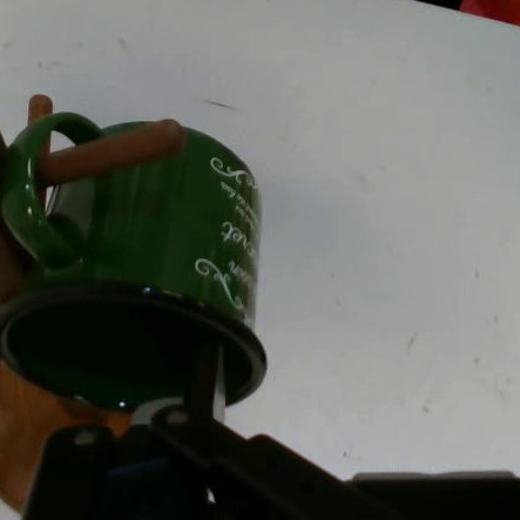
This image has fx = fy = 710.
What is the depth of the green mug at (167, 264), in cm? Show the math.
True size ≈ 7.5 cm
Opposite edges: (32, 258), (256, 268)
Apparent size = √((256 − 32)² + (268 − 258)²) = 224 px
Depth = focal length × true size ÷ apparent size = 710 × 7.5 ÷ 224 = 23.8 cm
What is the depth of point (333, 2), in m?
0.639
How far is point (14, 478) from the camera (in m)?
0.426
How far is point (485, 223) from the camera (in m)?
0.530
